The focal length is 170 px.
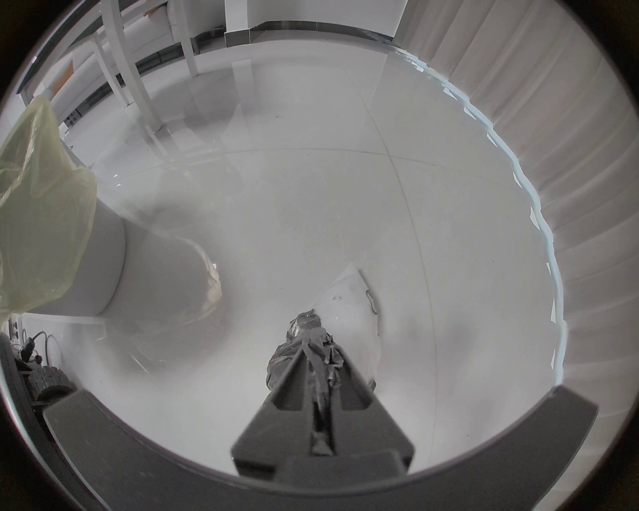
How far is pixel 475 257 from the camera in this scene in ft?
0.795

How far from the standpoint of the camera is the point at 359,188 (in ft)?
0.806

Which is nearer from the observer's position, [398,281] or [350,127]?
[398,281]

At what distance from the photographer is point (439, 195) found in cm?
27.0

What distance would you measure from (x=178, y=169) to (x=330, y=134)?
0.905 ft

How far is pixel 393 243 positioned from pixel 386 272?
0.043 meters

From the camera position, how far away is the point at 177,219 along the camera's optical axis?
0.198 metres

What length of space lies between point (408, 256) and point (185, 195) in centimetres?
33.6

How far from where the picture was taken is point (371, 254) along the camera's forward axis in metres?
0.217

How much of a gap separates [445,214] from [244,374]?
379 millimetres

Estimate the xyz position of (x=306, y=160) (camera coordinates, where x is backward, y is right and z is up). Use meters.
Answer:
(-0.250, -0.021, 0.151)

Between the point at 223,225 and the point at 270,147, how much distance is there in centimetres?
15.3

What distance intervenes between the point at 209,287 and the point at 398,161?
1.180ft

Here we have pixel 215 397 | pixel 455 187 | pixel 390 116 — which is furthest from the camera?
pixel 390 116

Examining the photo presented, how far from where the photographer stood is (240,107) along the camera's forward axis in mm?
282

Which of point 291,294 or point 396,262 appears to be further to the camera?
point 396,262

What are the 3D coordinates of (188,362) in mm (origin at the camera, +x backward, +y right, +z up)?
(-152, -154, -124)

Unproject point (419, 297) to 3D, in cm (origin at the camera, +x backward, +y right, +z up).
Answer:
(-20.8, 13.3, -5.6)

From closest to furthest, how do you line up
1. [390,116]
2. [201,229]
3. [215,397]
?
[215,397], [201,229], [390,116]

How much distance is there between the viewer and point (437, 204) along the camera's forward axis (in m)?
0.261

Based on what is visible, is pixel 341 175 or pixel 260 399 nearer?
pixel 260 399

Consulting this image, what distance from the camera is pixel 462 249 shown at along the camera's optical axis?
24.3cm

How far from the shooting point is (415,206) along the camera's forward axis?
25.2 centimetres
